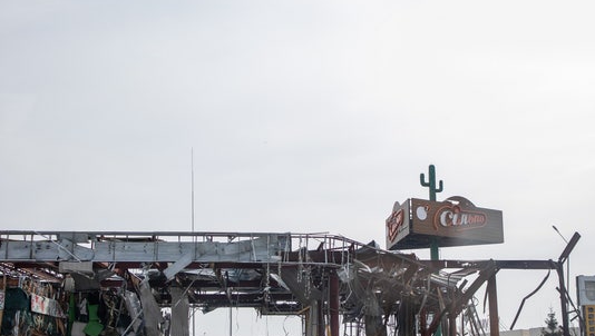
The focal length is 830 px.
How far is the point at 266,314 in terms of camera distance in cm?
3528

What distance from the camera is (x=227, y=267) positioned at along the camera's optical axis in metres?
25.0

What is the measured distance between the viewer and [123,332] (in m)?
26.2

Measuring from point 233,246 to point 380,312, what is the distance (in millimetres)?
5398

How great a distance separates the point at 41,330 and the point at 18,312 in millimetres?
2056

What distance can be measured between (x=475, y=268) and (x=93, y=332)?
39.3 feet

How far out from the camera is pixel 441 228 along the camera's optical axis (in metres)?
33.0

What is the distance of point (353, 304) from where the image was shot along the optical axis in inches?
1097

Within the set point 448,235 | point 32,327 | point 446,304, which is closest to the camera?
point 32,327

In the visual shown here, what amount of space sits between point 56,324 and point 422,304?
36.3 ft

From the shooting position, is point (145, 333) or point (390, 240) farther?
point (390, 240)

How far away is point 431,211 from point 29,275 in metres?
15.5

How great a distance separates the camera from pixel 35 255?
23.9 metres

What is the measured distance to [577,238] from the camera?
18877mm

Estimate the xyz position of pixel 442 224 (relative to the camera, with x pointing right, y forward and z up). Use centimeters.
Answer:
(585, 3313, -227)

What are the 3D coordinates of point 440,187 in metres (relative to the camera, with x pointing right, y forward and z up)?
(6.72, 38.68, -0.92)

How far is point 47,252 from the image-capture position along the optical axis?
2388 cm

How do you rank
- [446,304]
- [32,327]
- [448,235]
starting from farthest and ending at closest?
[448,235] > [446,304] > [32,327]

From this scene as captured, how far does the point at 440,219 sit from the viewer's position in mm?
33131

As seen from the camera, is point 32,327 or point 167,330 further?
point 167,330

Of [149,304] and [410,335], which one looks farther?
[410,335]

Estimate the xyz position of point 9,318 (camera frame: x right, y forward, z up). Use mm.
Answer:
(-7360, 21342, -3864)

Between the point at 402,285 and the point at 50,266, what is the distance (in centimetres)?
1052
